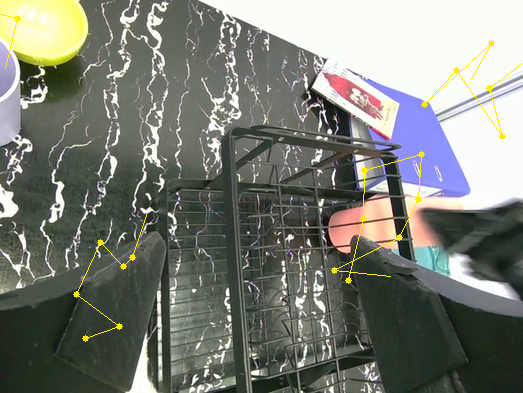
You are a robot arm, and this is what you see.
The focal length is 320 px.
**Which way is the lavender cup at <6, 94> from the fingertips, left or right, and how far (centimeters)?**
left 23.1

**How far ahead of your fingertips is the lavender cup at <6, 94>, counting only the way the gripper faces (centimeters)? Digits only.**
17.3

